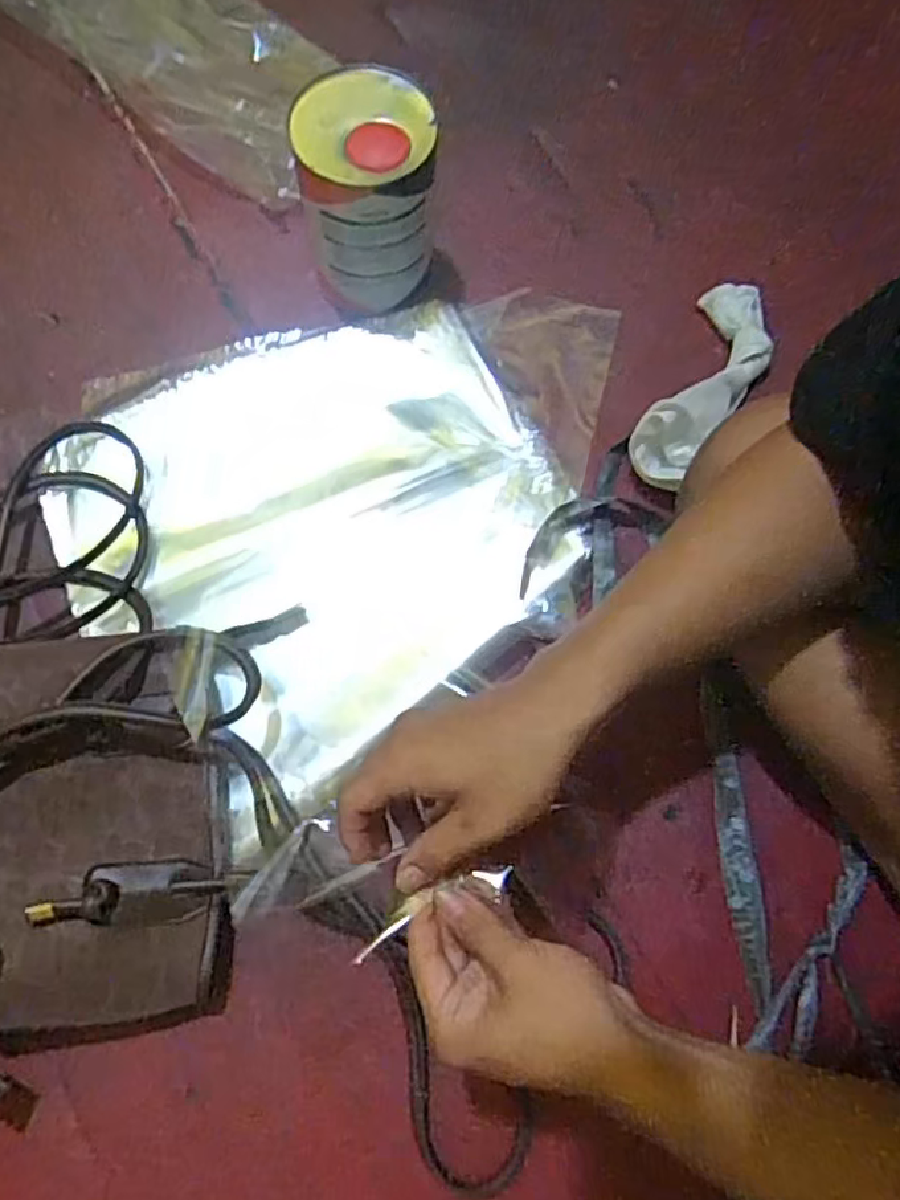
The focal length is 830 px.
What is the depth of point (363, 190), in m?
0.56
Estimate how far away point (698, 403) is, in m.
0.60
